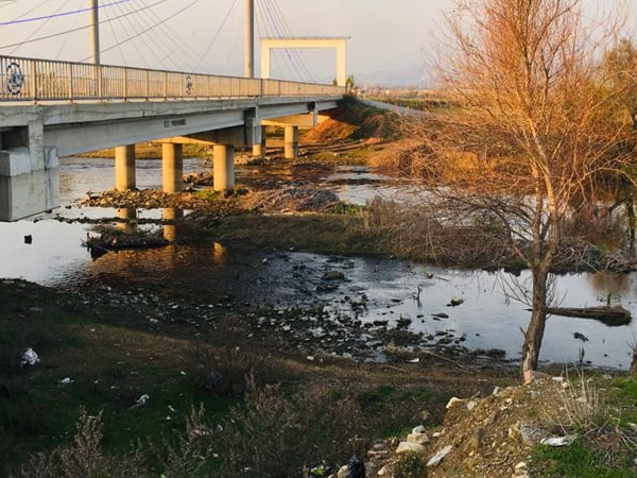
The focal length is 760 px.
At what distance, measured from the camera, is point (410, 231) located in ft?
39.6

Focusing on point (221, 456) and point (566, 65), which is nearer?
point (221, 456)

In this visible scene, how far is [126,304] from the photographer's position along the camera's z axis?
1824 cm

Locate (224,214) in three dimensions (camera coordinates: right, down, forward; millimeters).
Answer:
(-3939, -1046, 31759)

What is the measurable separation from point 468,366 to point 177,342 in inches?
223

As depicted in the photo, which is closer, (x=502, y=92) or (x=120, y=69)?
(x=502, y=92)

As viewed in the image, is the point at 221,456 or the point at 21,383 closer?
the point at 221,456

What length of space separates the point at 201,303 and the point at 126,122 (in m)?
7.56

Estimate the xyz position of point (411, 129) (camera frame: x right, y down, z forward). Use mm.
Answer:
(1640, -1940, 13323)

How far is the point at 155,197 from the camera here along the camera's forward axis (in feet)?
118

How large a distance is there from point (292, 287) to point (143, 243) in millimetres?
7080

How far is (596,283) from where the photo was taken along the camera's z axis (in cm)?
2199

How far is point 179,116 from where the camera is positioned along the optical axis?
93.5ft

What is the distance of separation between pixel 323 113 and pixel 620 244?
62.5m

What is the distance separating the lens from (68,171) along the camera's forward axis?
4872 cm

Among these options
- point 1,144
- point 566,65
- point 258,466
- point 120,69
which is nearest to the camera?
point 258,466

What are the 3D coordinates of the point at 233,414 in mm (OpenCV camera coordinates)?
(-1175, 2417, 10415)

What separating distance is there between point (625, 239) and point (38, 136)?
474 inches

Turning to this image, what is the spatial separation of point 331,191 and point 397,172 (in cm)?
2072

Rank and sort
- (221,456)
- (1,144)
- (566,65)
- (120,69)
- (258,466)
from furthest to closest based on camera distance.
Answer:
(120,69) → (1,144) → (566,65) → (221,456) → (258,466)

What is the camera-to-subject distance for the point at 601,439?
21.5ft

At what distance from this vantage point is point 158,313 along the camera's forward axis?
17535mm

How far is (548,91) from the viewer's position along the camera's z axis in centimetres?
1160
